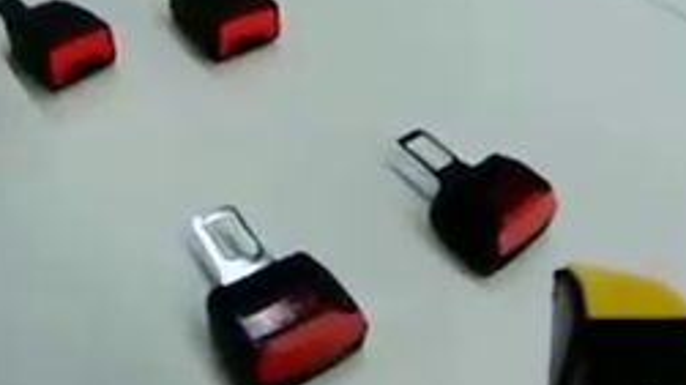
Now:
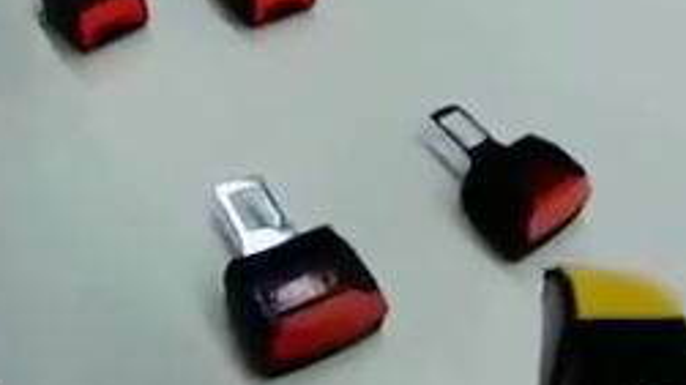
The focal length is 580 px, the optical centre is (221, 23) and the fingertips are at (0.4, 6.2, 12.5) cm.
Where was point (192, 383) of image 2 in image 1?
out of view
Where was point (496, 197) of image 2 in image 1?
[465, 216]
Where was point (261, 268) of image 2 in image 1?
[242, 294]
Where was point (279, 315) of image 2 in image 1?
[263, 338]
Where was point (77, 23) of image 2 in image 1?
[47, 62]
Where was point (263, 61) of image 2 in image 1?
[229, 94]
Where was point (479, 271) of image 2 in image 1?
[453, 287]
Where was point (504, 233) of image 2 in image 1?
[475, 249]
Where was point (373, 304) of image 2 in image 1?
[354, 324]
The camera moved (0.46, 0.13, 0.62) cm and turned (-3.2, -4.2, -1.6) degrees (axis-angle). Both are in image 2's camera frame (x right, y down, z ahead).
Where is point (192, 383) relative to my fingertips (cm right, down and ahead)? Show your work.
In image 1: out of view, so can't triangulate
Depth by eye: about 18.2 cm
Right of the camera: about -1.0 cm
Down from the camera: about 13.1 cm
Offset = (right, down, depth) - fingertips = (-1.0, 13.1, 18.2) - (0.4, 6.2, 12.5) = (-1.4, 6.9, 5.7) cm
If I closed now, would that point be between the fingertips? no
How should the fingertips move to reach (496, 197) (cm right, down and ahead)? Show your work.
In image 1: (465, 216)
Lens distortion: too large to triangulate
Depth by eye: about 21.9 cm
Right of the camera: about 11.7 cm
Down from the camera: about 7.4 cm
Offset = (right, down, depth) - fingertips = (11.7, 7.4, 21.9) - (0.4, 6.2, 12.5) = (11.3, 1.2, 9.4) cm
If I closed now, would that point be between the fingertips? no
